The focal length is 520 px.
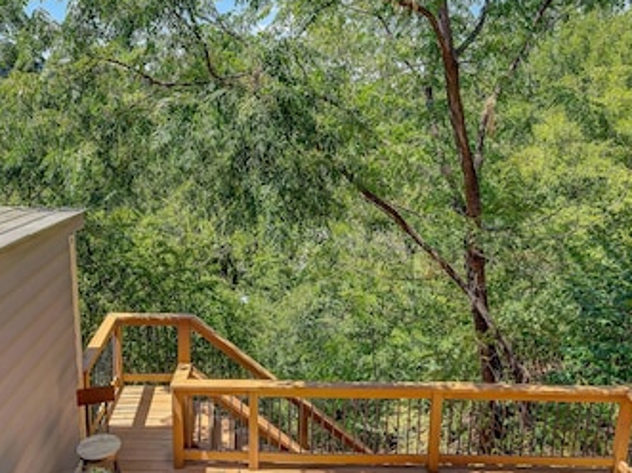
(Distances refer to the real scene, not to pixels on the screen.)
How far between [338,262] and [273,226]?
464 centimetres

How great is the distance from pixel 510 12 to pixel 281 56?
327 cm

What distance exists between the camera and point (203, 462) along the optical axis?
15.1ft

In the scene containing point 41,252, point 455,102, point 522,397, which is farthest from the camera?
point 455,102

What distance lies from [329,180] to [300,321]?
17.3 feet

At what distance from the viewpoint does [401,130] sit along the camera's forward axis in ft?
24.5

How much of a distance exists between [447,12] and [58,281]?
5.24 metres

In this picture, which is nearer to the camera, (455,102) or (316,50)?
(316,50)

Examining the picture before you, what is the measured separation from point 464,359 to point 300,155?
4582 millimetres

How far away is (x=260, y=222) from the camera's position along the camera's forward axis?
5.28 metres

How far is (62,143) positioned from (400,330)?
5.86m

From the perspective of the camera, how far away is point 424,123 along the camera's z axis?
24.2ft

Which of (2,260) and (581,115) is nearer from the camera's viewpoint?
(2,260)

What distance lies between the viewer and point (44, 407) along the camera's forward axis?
3723mm

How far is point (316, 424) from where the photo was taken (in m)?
6.27

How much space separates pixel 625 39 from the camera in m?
17.1

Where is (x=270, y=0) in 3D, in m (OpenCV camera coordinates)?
(-0.52, -2.55, 5.58)

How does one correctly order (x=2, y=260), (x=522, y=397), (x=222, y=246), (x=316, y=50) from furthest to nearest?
(x=222, y=246) > (x=316, y=50) > (x=522, y=397) > (x=2, y=260)

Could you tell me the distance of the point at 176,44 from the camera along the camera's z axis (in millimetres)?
5249

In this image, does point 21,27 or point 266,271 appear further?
point 266,271

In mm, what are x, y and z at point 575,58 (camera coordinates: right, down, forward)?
(7352, -5170, 16000)

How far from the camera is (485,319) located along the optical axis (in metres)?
7.07

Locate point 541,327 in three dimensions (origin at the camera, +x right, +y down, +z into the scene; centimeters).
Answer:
(285, 116, 720)
